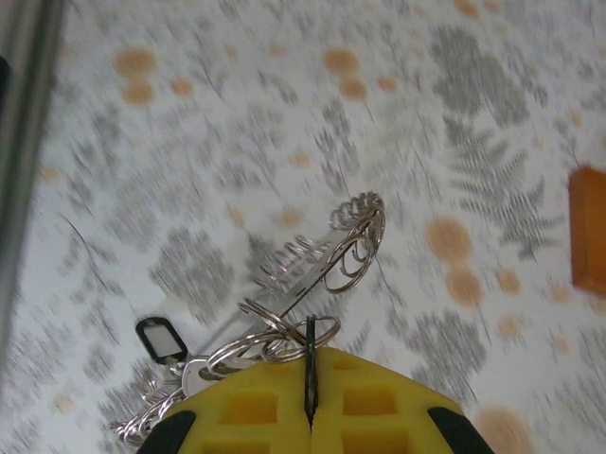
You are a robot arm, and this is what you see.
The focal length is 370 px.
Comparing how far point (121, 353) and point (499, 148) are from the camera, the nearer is point (121, 353).
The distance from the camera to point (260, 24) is 39.7 cm.
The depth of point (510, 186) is 34.0 cm.
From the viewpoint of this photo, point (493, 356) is 26.8 cm away.
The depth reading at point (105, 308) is 25.0 cm.
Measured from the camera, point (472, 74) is 40.4 cm away.
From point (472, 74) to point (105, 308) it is 41.9 cm.
